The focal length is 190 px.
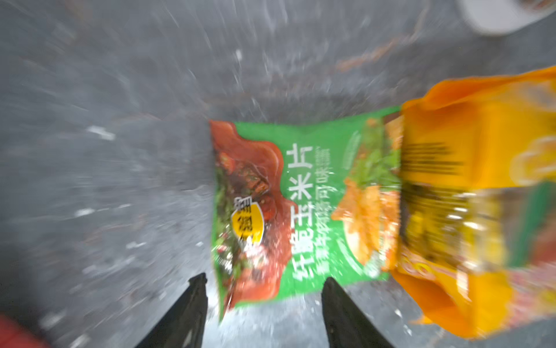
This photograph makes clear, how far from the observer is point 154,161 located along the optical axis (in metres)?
0.140

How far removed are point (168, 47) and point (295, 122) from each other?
0.103m

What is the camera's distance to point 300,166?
4.90 inches

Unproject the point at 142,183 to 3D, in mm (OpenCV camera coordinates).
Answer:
(-89, 6, 140)

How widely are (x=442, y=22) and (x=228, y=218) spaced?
0.240m

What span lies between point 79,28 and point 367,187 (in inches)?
8.43

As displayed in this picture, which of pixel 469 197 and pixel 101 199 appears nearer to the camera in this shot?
pixel 469 197

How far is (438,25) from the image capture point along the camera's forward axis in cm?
17.0

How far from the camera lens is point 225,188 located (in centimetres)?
13.0

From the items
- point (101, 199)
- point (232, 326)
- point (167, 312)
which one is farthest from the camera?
point (232, 326)

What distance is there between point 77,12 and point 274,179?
6.42 inches

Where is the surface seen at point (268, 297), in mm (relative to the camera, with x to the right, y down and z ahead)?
(1, 79, 133)

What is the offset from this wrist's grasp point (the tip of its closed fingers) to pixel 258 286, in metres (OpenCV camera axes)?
(-0.004, 0.020, 0.035)

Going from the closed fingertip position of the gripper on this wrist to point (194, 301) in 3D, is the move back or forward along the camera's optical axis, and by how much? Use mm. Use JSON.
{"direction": "back", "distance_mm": 19}

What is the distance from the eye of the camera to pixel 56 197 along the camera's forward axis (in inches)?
5.19

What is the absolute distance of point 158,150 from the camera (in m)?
0.140

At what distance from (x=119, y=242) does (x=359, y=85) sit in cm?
21.8

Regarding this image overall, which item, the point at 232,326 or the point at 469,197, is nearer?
the point at 469,197

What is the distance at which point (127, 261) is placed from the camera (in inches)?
5.61

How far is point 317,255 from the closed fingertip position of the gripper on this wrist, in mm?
53

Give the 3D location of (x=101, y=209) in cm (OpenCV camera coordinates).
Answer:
(-11.6, 2.4, 13.7)

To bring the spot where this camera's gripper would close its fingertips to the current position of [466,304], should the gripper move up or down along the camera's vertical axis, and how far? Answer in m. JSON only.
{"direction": "down", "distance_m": 0.023}

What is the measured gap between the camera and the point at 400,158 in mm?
144

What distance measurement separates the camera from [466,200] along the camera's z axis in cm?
11.3

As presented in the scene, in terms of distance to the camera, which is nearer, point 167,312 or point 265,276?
point 167,312

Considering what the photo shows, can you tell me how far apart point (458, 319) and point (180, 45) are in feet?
0.825

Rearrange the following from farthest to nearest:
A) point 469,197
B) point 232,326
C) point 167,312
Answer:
point 232,326 → point 469,197 → point 167,312
